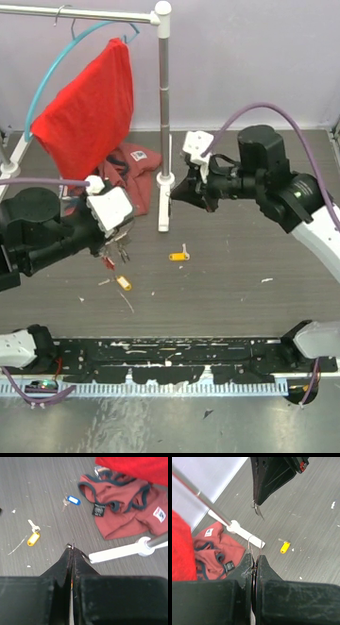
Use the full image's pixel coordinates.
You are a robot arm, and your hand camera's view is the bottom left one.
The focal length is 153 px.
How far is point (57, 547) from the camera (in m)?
0.475
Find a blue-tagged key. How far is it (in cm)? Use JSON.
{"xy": [73, 500], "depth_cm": 52.8}
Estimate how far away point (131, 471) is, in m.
0.401
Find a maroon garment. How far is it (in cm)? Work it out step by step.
Pixel: (127, 510)
Opposite edges: (93, 503), (167, 497)
Size in the image = √((167 - 93)² + (503 - 497)²) = 74 px
True size ≈ 24.6 cm
Distance = focal length × true size / size in the image = 153 × 24.6 / 74 = 50.9 cm
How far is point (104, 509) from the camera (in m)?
0.500
